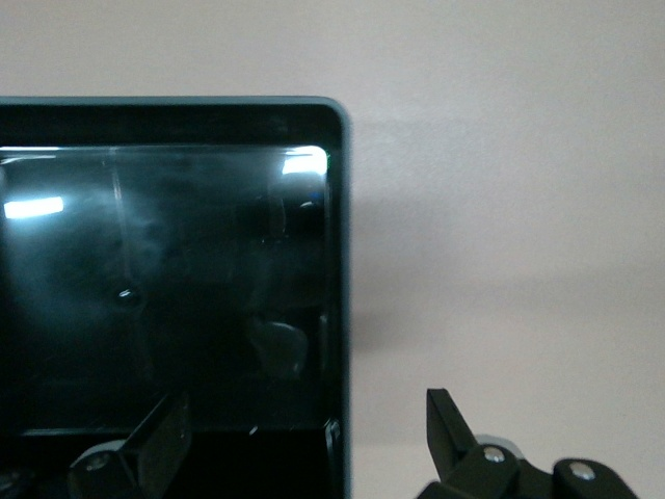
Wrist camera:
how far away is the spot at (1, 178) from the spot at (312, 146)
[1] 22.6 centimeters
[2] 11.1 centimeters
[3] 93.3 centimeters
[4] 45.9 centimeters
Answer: [1] 22.6 centimeters
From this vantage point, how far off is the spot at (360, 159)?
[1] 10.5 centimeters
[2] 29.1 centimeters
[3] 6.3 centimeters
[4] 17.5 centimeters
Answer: [2] 29.1 centimeters
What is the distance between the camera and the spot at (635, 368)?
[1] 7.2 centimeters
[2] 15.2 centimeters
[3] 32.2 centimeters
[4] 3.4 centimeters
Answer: [3] 32.2 centimeters
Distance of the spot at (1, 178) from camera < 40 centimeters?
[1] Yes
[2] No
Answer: [1] Yes
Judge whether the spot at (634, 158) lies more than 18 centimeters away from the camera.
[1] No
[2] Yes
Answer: [2] Yes
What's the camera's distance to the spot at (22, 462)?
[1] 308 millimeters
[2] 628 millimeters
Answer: [1] 308 millimeters
